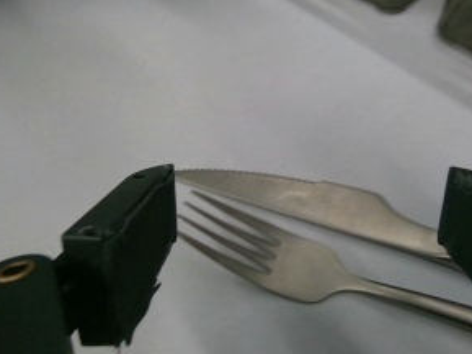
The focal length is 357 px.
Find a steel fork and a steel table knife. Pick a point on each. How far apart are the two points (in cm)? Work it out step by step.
Steel fork: pixel (295, 263), depth ≈ 13.5 cm
Steel table knife: pixel (319, 202), depth ≈ 14.8 cm
Gap across the image ≈ 2.4 cm
Depth gap = 14.8 - 13.5 = 1.3 cm
Straight-line distance = √(gap across the image² + depth gap²) = √(2.4² + 1.3²) = 2.7 cm
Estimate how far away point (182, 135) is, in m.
0.178
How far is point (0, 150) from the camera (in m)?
0.187
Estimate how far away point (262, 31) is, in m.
0.217
